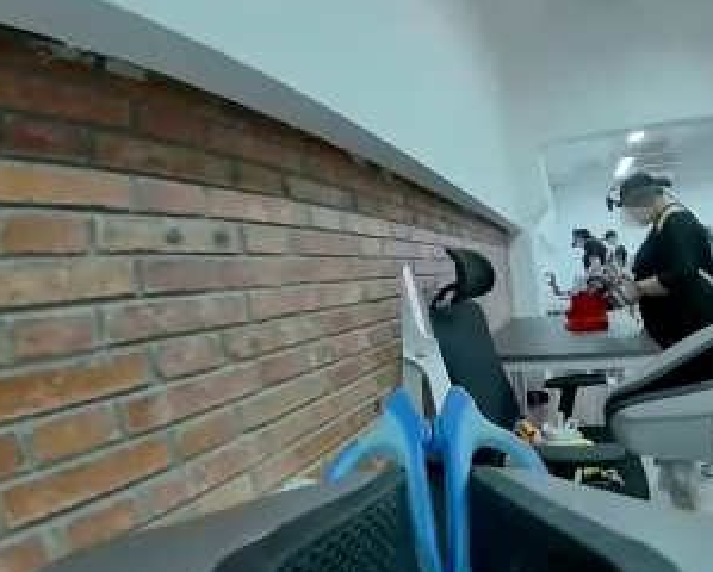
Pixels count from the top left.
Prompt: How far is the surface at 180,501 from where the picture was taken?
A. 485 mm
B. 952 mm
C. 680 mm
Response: A. 485 mm

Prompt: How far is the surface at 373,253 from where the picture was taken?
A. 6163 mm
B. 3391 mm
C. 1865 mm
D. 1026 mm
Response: D. 1026 mm

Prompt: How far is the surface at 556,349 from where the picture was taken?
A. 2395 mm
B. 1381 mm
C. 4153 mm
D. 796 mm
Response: B. 1381 mm

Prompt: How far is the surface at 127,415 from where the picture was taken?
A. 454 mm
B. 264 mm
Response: A. 454 mm

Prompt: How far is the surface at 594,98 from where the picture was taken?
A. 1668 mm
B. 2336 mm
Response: B. 2336 mm

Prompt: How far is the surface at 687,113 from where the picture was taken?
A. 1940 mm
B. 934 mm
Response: A. 1940 mm

